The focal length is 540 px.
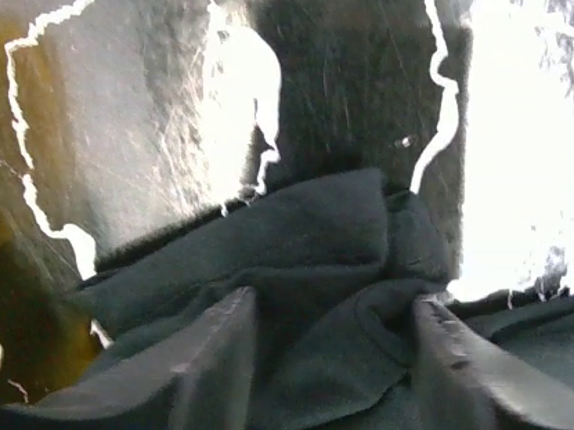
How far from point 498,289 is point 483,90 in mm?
55

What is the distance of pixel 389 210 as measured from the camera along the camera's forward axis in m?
0.132

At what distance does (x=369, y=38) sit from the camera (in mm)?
121

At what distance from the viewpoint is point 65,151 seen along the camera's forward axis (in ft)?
0.475

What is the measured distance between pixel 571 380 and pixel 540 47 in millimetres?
85

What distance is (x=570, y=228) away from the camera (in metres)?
0.132

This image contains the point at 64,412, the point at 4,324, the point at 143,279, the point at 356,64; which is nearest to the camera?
the point at 64,412

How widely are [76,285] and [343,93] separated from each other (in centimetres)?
9.6

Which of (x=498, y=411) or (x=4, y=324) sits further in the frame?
(x=4, y=324)

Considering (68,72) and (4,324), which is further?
(4,324)

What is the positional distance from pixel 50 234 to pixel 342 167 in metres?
0.084

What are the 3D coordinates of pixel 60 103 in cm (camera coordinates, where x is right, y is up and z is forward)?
(-5.5, 2.7, 13.9)

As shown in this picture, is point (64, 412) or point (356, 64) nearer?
point (64, 412)

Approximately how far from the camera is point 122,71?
0.134 meters

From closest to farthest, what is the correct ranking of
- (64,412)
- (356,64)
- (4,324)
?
(64,412), (356,64), (4,324)

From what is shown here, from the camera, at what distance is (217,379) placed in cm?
10.1

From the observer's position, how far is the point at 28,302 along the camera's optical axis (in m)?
0.168

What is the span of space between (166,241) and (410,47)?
0.081 meters

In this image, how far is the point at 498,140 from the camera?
0.126 meters

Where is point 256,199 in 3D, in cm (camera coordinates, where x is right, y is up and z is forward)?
(-0.8, 0.4, 14.2)

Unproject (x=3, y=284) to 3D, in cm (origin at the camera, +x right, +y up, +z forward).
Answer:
(-8.3, -2.1, 16.6)

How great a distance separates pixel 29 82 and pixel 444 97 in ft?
0.329

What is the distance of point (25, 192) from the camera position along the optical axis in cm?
15.2
